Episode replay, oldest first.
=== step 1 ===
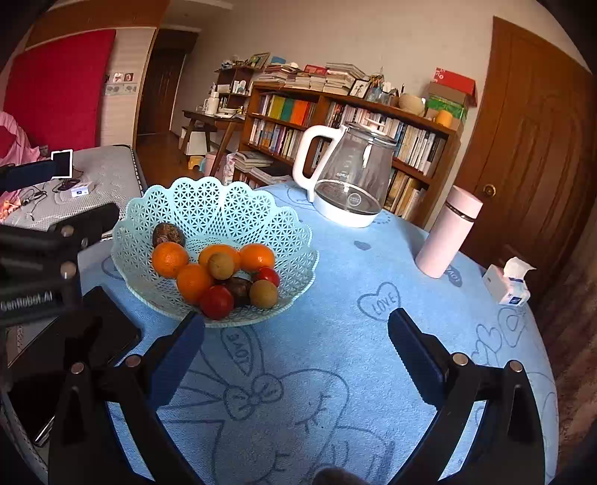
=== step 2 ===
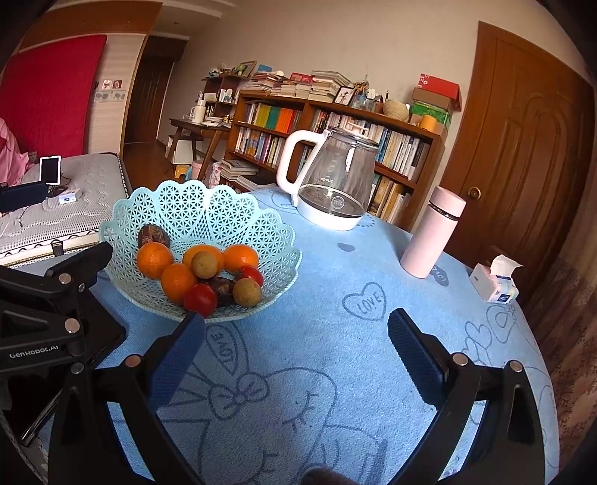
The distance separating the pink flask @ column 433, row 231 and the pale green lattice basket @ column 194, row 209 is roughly 37.2 cm.
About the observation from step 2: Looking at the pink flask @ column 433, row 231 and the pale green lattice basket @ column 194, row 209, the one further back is the pink flask.
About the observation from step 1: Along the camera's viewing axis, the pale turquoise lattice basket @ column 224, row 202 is 29.9 cm out.
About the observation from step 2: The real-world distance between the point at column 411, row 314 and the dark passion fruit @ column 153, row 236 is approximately 33.8 cm.
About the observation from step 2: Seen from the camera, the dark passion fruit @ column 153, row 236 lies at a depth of 21.5 cm.
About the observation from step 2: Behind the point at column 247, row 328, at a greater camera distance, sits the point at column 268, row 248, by 7.6 cm.
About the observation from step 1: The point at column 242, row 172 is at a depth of 193.8 cm.
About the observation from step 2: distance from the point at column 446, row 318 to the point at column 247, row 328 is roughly 29.3 cm
